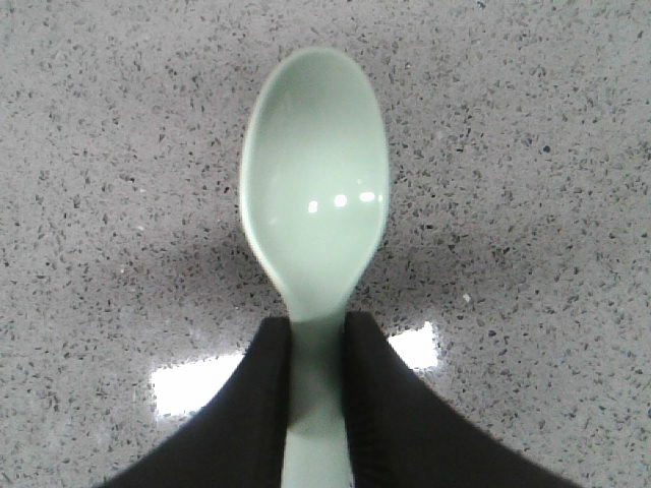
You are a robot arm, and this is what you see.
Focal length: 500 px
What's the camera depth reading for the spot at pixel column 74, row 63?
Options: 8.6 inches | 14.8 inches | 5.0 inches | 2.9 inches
8.6 inches
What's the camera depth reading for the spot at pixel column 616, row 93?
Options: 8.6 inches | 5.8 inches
8.6 inches
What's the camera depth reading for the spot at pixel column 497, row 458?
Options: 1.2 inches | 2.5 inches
2.5 inches
